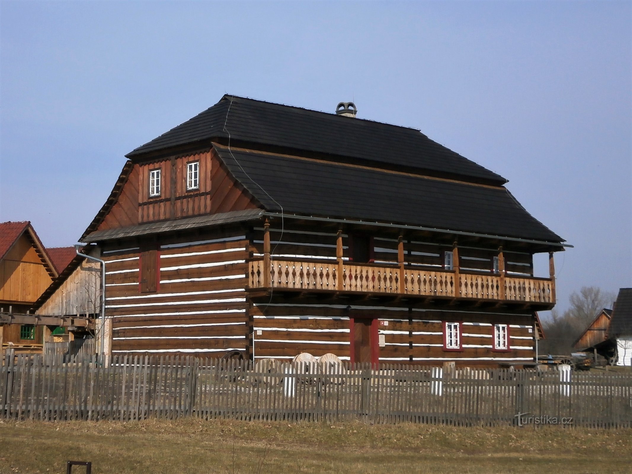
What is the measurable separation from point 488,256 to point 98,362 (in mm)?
19899

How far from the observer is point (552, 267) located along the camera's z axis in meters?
38.4

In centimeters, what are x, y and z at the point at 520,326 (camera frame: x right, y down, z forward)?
(892, 389, 3903)

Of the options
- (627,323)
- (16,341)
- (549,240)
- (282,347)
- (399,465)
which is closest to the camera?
(399,465)

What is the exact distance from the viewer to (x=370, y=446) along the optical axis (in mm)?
21594

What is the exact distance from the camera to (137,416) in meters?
22.5

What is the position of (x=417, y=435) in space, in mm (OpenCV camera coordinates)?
(2606, 5102, 23031)

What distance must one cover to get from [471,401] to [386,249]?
10.9 metres

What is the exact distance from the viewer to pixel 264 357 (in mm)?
30938

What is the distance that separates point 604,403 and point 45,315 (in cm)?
2270

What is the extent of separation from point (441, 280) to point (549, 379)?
9031 millimetres

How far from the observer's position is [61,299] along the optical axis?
129 feet

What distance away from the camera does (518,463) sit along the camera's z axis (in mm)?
20688

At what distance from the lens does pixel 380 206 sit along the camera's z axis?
34.4m

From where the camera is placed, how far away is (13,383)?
22344 mm

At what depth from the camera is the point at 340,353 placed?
3266cm

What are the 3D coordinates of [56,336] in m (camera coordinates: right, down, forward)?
(-13.53, 5.17, 46.75)

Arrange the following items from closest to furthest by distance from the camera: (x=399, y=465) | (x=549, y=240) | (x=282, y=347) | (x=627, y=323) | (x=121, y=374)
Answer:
(x=399, y=465)
(x=121, y=374)
(x=282, y=347)
(x=549, y=240)
(x=627, y=323)

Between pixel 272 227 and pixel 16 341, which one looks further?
pixel 16 341

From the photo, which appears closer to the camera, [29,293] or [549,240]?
[549,240]

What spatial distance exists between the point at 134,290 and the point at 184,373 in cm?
1284

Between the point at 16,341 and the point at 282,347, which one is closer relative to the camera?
the point at 282,347

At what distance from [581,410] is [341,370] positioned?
7.35m
